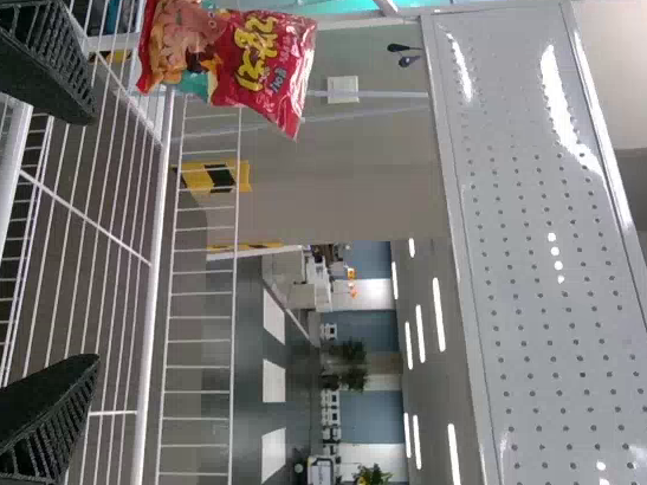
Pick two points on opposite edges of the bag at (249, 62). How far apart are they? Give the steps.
True span: about 20.3 cm
Edge pixels: (142, 30), (308, 81)
Apparent span = sqrt((308 - 142)^2 + (81 - 30)^2) = 174 px
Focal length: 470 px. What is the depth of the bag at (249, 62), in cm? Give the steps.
Distance from the camera = focal length * true span / apparent span = 470 * 20.3 / 174 = 54.8 cm
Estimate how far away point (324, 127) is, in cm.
175.8
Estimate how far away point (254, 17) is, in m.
0.576
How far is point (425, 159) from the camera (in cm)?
164.8
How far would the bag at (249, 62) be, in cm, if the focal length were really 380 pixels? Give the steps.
Distance from the camera = focal length * true span / apparent span = 380 * 20.3 / 174 = 44.3 cm
